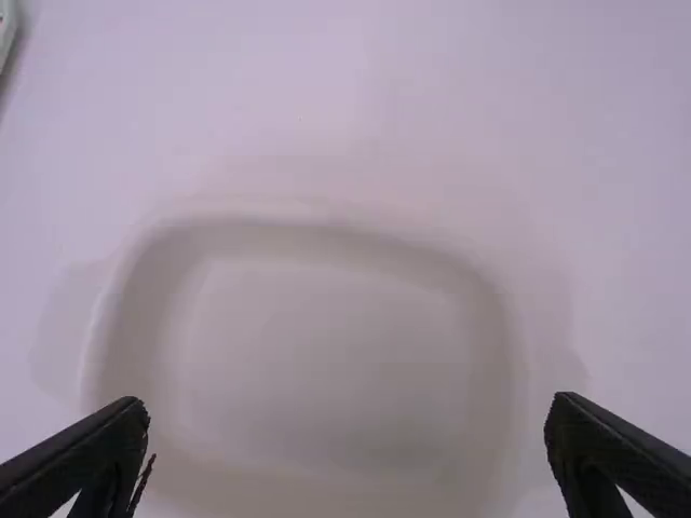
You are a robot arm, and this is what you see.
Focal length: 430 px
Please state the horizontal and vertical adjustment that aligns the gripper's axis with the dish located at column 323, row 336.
13 mm left, 57 mm down

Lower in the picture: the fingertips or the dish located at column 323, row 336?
the fingertips

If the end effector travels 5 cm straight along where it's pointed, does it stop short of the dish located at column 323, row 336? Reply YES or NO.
YES

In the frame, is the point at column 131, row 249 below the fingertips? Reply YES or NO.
NO

